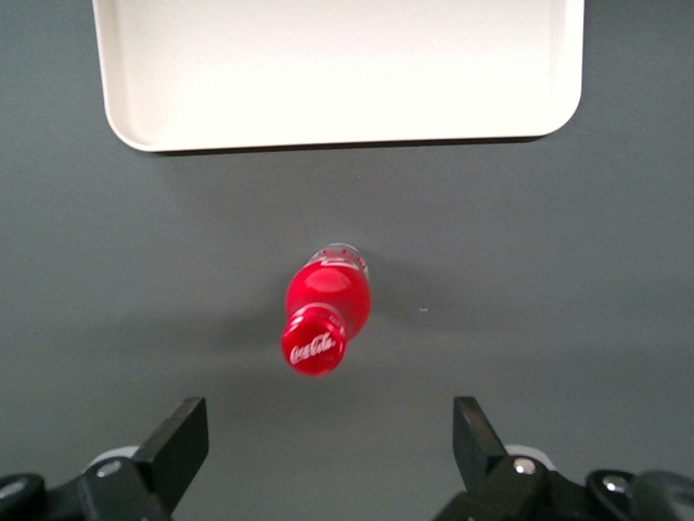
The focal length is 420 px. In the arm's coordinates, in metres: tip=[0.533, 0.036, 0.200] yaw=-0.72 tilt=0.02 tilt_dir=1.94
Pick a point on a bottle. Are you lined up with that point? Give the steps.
Bottle: at (329, 295)
Spot straight below the gripper: (331, 373)
Error right in the image ≈ -0.003 m
Error up in the image ≈ 0.028 m
Image right, in the arm's axes = (cos(yaw), sin(yaw)) = (cos(-0.72), sin(-0.72)) = (0.752, -0.659)
Image up, in the arm's axes = (-sin(yaw), cos(yaw)) = (0.659, 0.752)
Move = error right × image right + error up × image up = -0.003 × (0.752, -0.659) + 0.028 × (0.659, 0.752) = (0.016, 0.023) m
Target = tip + move = (0.533, 0.036) + (0.016, 0.023) = (0.549, 0.059) m
Distance to move = √(0.016² + 0.023²) = 0.028 m
Lined up (within 0.02 m)? 0.028 ≥ 0.02, so no
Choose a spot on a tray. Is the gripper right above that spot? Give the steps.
Tray: at (206, 73)
Spot straight below the gripper: (331, 373)
Error right in the image ≈ -0.109 m
Error up in the image ≈ 0.185 m
Image right, in the arm's axes = (cos(yaw), sin(yaw)) = (cos(-0.72), sin(-0.72)) = (0.752, -0.659)
Image up, in the arm's axes = (-sin(yaw), cos(yaw)) = (0.659, 0.752)
Move = error right × image right + error up × image up = -0.109 × (0.752, -0.659) + 0.185 × (0.659, 0.752) = (0.040, 0.211) m
Target = tip + move = (0.533, 0.036) + (0.040, 0.211) = (0.573, 0.247) m
Distance to move = √(0.040² + 0.211²) = 0.215 m
Lined up (within 0.02 m)? 0.215 ≥ 0.02, so no
